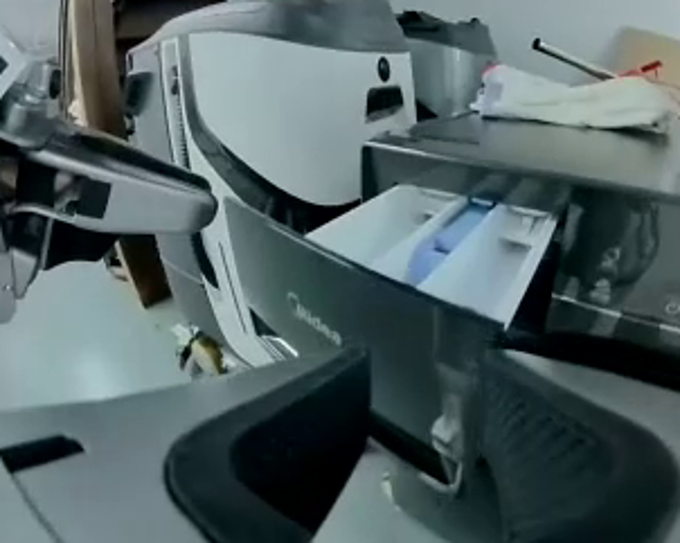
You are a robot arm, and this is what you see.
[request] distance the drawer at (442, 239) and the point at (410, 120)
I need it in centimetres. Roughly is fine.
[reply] Roughly 64 centimetres
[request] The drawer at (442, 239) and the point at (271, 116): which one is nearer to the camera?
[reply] The drawer at (442, 239)
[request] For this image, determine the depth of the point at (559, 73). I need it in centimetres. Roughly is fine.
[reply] Roughly 113 centimetres
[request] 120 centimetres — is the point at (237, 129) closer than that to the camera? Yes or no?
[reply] Yes
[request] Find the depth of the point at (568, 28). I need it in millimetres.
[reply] Roughly 994 millimetres
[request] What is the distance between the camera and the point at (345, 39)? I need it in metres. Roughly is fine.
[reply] Roughly 0.53 metres
